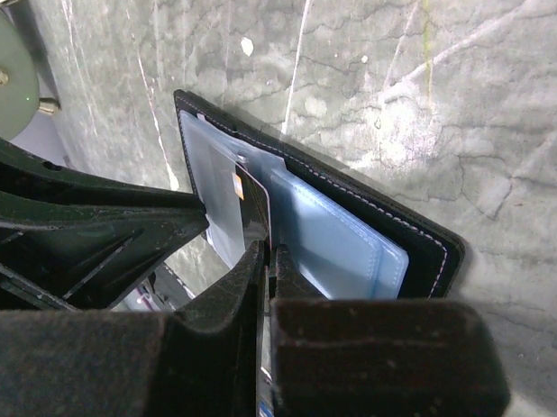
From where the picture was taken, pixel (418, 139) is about 0.09 meters away.
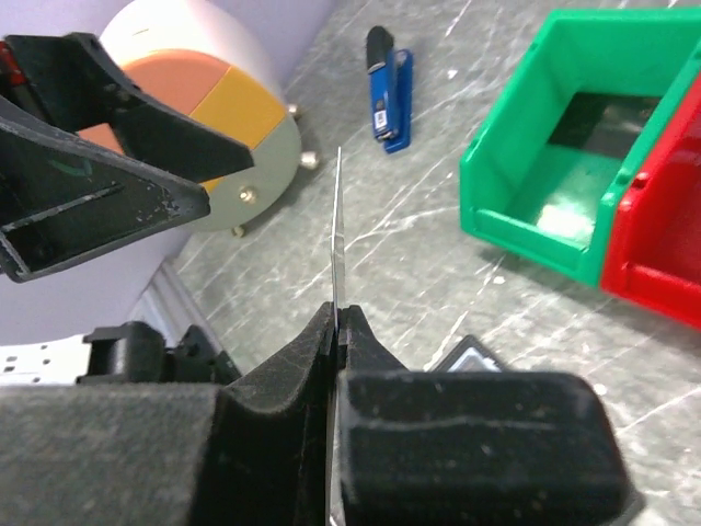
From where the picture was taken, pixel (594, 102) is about 0.37 meters away.
